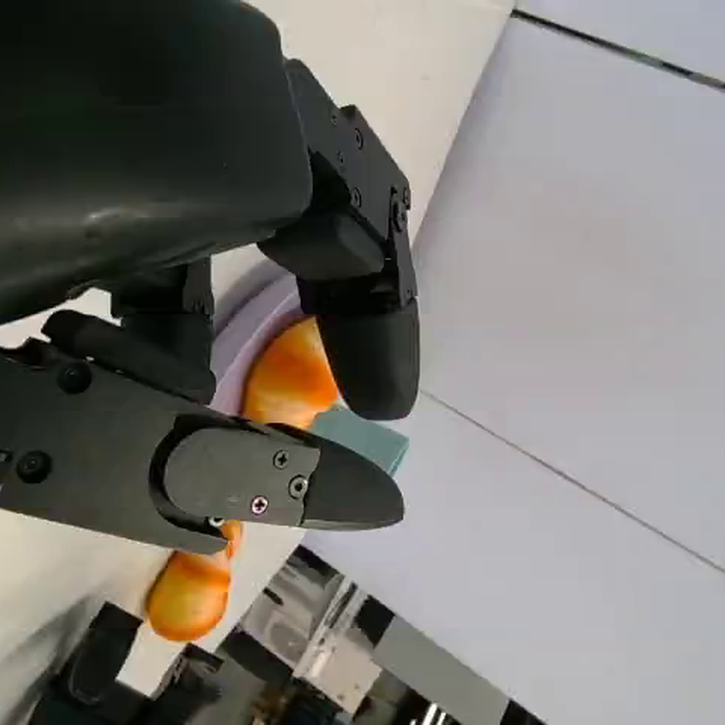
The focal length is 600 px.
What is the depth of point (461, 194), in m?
0.620
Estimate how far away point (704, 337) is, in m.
0.547
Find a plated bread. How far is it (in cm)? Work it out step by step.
Pixel: (283, 376)
Opposite edges: (261, 350), (322, 411)
Size in pixels = √((322 − 261)² + (411 − 350)²) = 86 px
Physical size ≈ 5.9 cm
Depth = focal length × physical size ÷ size in pixels = 600 × 5.9 ÷ 86 = 41.2 cm
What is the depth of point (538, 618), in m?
0.776
